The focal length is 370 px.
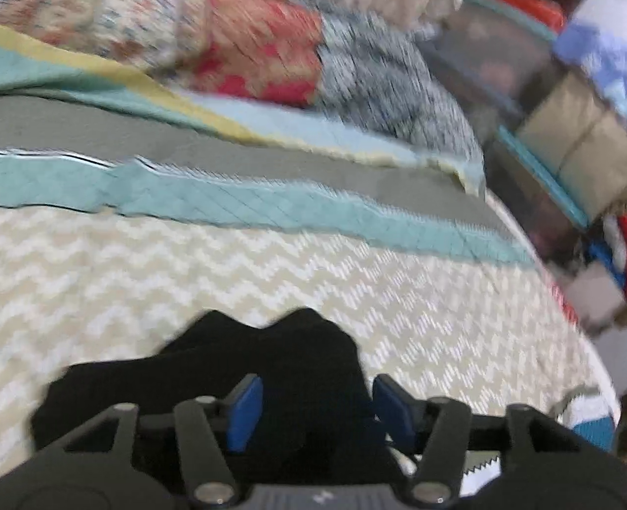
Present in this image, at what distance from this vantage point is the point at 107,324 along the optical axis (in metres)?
0.229

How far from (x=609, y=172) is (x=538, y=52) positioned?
45.6cm

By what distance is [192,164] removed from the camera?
403 mm

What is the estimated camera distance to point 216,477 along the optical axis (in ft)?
0.192

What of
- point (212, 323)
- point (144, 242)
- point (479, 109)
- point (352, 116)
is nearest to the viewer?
point (212, 323)

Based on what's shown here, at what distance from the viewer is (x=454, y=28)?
108.9cm

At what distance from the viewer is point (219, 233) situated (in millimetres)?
348

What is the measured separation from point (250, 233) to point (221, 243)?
0.116 ft

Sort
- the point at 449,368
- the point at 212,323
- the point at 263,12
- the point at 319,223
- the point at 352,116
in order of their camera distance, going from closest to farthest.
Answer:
the point at 212,323
the point at 449,368
the point at 319,223
the point at 263,12
the point at 352,116

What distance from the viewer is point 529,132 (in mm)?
816

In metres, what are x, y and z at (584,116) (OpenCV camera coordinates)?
(0.651, -0.361, 0.673)

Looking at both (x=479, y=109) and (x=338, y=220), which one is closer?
(x=338, y=220)

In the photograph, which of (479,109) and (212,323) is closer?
(212,323)

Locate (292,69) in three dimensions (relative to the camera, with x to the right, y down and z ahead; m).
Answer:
(-0.037, -0.315, 0.568)

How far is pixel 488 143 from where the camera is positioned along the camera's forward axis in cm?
93.6

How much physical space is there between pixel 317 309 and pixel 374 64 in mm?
584

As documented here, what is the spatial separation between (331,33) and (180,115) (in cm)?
35.3

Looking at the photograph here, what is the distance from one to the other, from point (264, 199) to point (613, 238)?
2.546 ft

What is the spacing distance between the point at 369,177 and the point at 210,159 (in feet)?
0.821

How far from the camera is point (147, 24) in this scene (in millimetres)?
409

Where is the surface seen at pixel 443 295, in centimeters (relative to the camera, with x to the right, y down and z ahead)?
(16.0, 4.8, 43.5)

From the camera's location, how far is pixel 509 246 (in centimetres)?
65.1
